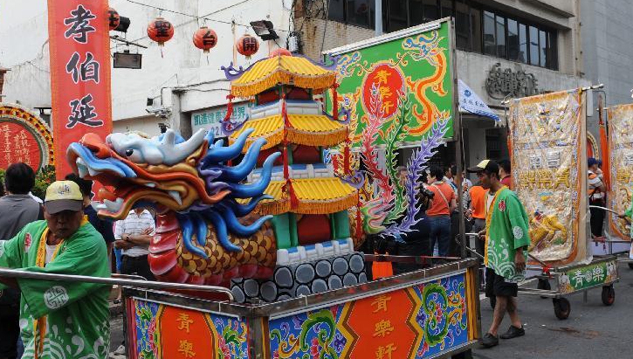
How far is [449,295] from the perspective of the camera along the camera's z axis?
4286 mm

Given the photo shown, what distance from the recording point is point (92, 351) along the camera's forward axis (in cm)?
301

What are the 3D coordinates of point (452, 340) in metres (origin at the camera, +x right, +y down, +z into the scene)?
(0.97, 1.15, 4.28)

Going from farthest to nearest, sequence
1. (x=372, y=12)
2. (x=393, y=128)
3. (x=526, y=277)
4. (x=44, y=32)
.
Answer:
(x=44, y=32) → (x=372, y=12) → (x=526, y=277) → (x=393, y=128)

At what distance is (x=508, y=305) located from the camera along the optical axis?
5.75m

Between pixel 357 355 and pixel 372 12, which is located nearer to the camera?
pixel 357 355

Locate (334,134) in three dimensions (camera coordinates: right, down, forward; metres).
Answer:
(0.13, -0.31, 4.18)

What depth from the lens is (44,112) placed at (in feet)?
60.3

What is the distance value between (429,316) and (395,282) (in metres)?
0.48

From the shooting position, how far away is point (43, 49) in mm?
18347

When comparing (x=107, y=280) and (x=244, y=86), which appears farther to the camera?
(x=244, y=86)

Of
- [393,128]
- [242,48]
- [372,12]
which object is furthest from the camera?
[372,12]

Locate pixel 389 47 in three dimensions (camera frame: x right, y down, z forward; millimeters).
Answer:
(619, -1112, 5095)

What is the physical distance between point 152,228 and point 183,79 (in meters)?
9.49

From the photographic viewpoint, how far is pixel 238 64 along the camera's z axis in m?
13.4

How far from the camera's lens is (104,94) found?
8141 millimetres

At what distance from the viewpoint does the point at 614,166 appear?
10.5 metres

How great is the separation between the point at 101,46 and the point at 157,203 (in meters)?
5.45

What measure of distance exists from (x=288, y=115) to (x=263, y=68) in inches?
15.6

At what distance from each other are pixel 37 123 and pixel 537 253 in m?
8.21

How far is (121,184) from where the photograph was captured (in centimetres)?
331

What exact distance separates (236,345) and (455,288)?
6.14 feet
